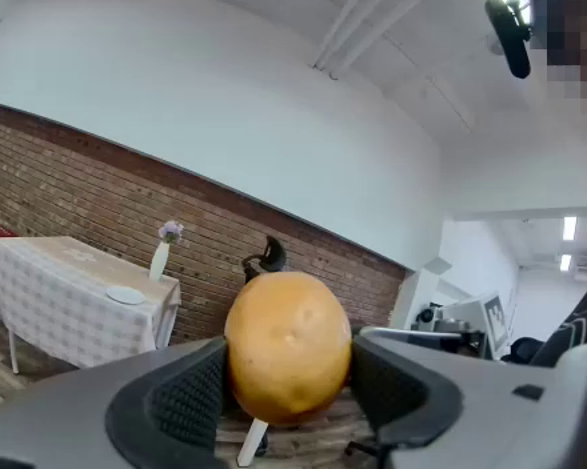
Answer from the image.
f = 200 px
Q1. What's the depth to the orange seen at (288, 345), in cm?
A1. 7.3

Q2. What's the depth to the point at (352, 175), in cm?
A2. 168.7

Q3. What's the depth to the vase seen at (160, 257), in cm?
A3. 97.2

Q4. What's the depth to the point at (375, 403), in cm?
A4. 6.4

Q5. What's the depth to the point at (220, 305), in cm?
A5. 140.3

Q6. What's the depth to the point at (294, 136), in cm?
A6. 148.3

